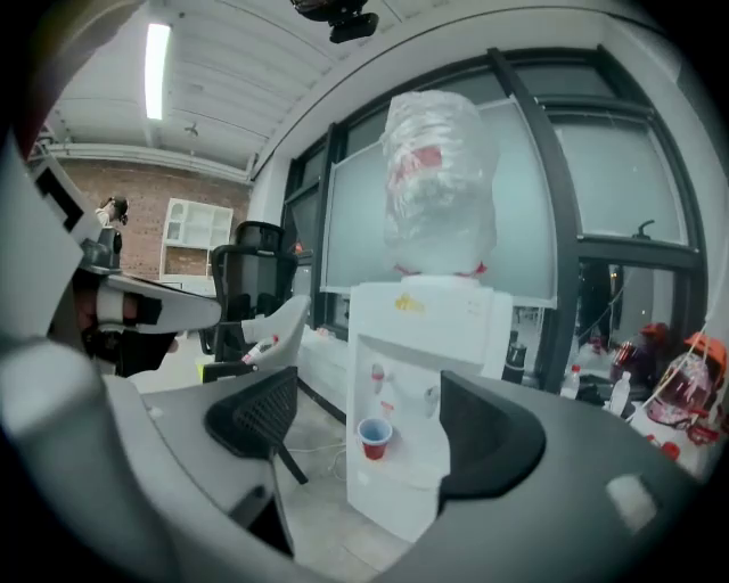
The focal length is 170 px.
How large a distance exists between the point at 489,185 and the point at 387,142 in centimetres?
27.2

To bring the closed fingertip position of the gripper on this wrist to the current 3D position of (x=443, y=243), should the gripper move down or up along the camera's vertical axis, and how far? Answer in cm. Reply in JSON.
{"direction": "up", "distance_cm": 13.7}

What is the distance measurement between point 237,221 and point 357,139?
231.9cm

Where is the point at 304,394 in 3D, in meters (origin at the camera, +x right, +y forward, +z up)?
(-0.450, 1.105, -0.795)

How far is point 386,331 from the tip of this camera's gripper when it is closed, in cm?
20.3

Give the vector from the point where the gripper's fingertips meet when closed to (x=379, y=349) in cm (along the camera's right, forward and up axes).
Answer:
(3.7, 24.4, -7.9)

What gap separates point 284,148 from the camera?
1.778m

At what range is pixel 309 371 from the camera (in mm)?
1079

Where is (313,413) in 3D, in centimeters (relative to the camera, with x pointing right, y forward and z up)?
(-32.6, 91.0, -80.0)

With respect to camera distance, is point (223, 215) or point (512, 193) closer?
point (512, 193)

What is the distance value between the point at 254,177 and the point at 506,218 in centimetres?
351.6

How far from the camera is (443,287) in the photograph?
24.3cm

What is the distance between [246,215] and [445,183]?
3.284 m

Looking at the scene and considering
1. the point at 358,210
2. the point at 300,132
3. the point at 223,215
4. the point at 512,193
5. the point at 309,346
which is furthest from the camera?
the point at 223,215

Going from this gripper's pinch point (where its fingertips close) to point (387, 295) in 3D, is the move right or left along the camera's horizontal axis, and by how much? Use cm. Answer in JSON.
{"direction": "right", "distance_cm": 4.7}

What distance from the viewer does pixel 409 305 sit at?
0.905 feet

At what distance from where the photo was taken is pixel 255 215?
2.081 m

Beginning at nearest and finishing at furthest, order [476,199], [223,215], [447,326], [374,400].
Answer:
[447,326] < [476,199] < [374,400] < [223,215]

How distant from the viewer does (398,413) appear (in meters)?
0.315

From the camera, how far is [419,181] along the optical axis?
0.992 ft

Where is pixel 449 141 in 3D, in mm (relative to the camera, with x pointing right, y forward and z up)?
(169, 262, 294)

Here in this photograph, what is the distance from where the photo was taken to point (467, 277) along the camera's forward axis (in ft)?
1.027

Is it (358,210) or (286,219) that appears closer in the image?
(358,210)

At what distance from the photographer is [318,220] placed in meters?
1.462

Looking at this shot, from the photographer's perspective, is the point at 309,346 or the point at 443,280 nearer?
the point at 443,280

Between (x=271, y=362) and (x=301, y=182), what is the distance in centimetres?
242.5

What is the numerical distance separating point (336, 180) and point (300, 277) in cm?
114.1
